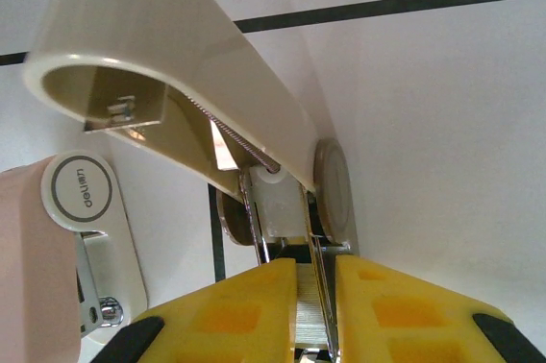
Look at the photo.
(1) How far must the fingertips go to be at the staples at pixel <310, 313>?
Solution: The fingertips are 10mm from the staples at pixel <310, 313>.
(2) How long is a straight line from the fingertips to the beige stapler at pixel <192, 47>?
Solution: It measures 67mm.
